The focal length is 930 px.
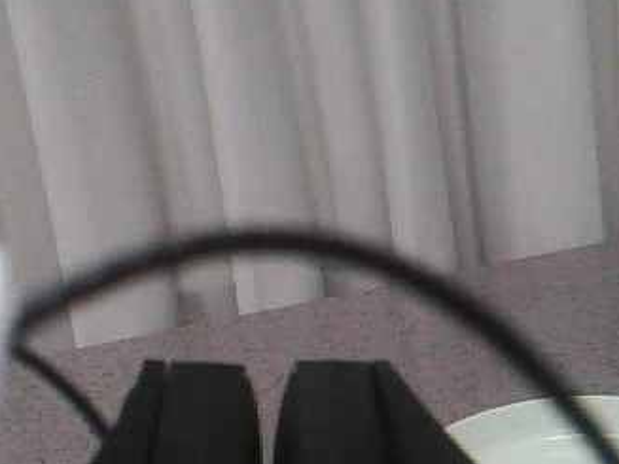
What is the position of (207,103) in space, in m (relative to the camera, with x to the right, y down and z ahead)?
(-0.079, -0.099, 0.708)

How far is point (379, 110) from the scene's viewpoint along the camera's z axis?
729mm

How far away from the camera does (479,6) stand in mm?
739

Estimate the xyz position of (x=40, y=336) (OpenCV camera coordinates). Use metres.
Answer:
(-0.215, 0.083, 0.737)

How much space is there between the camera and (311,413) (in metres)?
0.106

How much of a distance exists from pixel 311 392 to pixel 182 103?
632 mm

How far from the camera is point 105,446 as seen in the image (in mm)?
95

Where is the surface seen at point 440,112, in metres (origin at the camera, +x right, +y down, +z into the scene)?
(0.105, -0.096, 0.750)

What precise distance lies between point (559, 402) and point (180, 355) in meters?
0.299

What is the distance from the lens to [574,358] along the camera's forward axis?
58.7cm

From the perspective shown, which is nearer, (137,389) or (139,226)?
(137,389)

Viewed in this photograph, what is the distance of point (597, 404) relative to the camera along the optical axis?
1.625 feet

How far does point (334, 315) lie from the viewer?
720mm

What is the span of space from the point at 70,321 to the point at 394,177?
0.280 meters

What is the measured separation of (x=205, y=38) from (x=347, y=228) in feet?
0.660

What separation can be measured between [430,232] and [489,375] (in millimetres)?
189

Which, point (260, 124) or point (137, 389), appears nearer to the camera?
point (137, 389)

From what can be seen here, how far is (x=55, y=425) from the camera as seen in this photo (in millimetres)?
612

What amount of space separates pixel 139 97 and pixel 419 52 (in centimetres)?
21.9

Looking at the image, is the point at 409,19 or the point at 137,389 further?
the point at 409,19

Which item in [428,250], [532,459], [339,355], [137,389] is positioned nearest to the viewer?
[137,389]

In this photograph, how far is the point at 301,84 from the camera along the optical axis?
0.742 meters

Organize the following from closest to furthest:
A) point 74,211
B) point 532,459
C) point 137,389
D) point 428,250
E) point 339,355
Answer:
point 137,389
point 532,459
point 339,355
point 74,211
point 428,250
